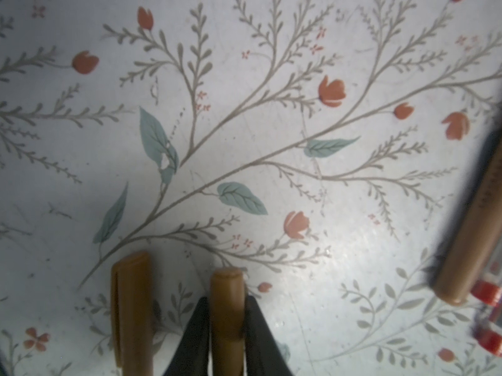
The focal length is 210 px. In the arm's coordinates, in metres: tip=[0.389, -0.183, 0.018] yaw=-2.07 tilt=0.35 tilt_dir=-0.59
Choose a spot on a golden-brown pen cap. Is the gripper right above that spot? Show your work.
Golden-brown pen cap: pixel (226, 312)
Where the gripper would land: (225, 307)
Error right in the image ≈ -0.001 m
Error up in the image ≈ 0.010 m (measured parallel to the ground, though from here the point appears below the landing spot)
Image right, in the arm's axes = (cos(yaw), sin(yaw)) = (cos(-2.07), sin(-2.07)) = (-0.479, -0.878)
Image up, in the arm's axes = (-sin(yaw), cos(yaw)) = (0.878, -0.479)
Move = error right × image right + error up × image up = -0.001 × (-0.479, -0.878) + 0.010 × (0.878, -0.479) = (0.009, -0.004) m
Target = tip + move = (0.389, -0.183) + (0.009, -0.004) = (0.398, -0.187) m
Length of the move = √(0.009² + (-0.004)²) = 0.010 m
Lined up (within 0.02 m)? 0.010 < 0.02, so yes
